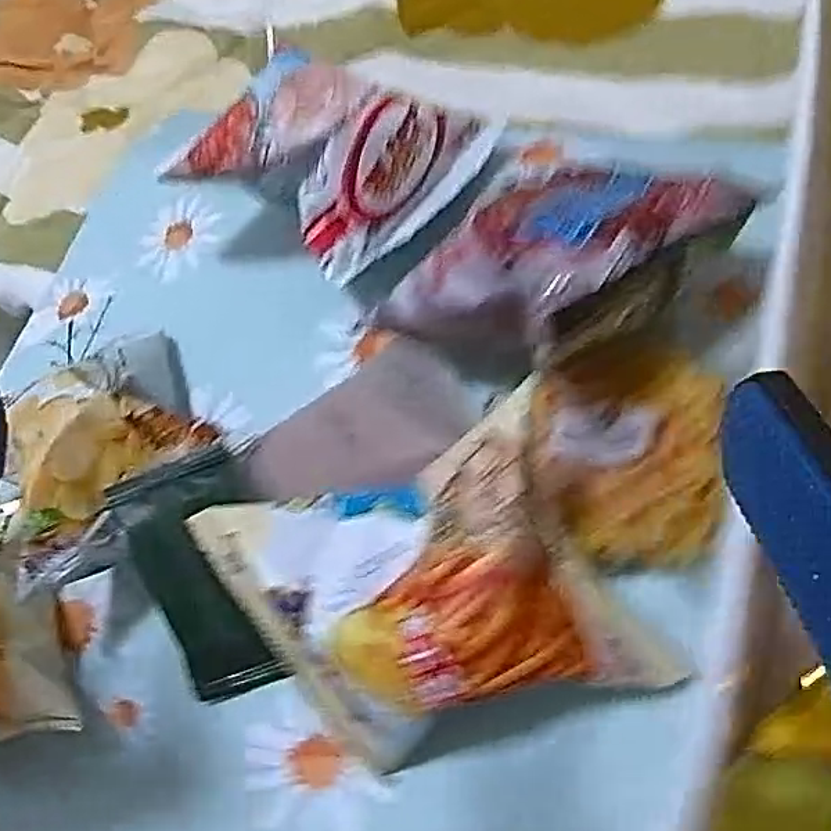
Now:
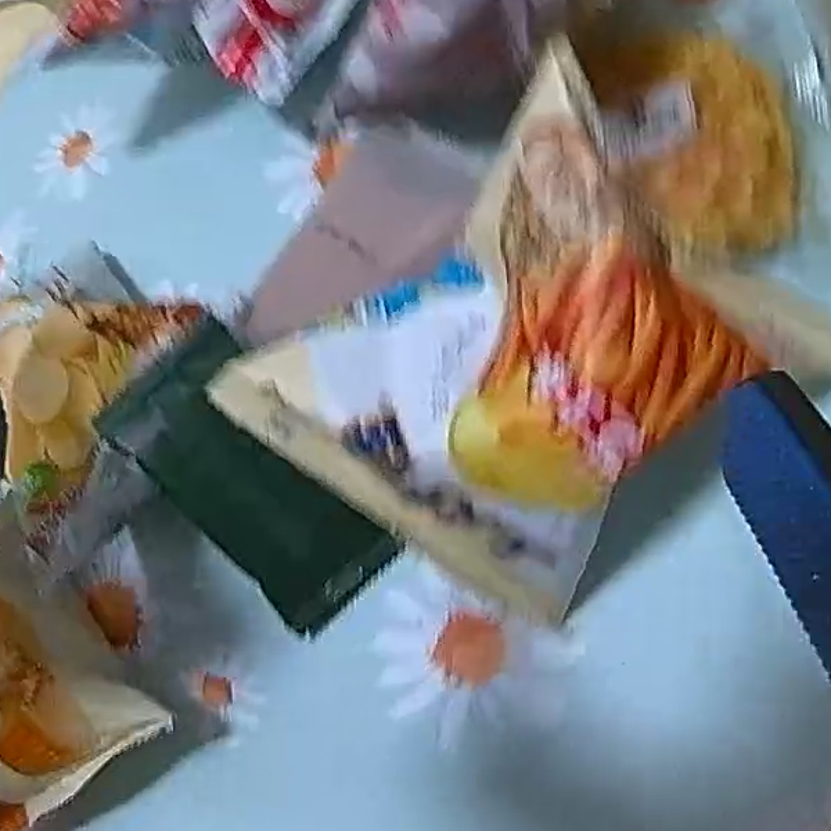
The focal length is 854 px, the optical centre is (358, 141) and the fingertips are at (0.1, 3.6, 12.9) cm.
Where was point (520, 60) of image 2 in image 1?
[528, 345]
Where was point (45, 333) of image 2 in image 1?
[89, 413]
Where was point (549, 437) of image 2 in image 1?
[394, 664]
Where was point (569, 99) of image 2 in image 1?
[522, 425]
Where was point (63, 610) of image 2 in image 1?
[33, 611]
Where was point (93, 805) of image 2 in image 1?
[0, 760]
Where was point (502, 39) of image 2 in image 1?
[516, 327]
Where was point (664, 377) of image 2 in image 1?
[496, 658]
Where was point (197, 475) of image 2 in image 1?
[167, 563]
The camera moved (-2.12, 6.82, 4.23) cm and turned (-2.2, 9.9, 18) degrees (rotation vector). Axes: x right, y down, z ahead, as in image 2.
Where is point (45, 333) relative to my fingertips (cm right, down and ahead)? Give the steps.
Match in image 1: (89, 413)
Lens distortion: too large to triangulate
Depth ≈ 24.6 cm
Right of the camera ≈ -9.7 cm
Down from the camera ≈ 5.9 cm
Offset = (right, down, depth) - fingertips = (-9.7, 5.9, 24.6) - (0.1, 3.6, 12.9) = (-9.8, 2.3, 11.7) cm
Is that point where the fingertips would close? no
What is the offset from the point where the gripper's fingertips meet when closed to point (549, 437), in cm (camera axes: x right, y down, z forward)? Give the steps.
Match in image 1: (394, 664)
Lens distortion: too large to triangulate
Depth ≈ 16.9 cm
Right of the camera ≈ 4.0 cm
Down from the camera ≈ 6.2 cm
Offset = (right, down, depth) - fingertips = (4.0, 6.2, 16.9) - (0.1, 3.6, 12.9) = (3.9, 2.6, 4.0) cm
Is that point where the fingertips would close? no
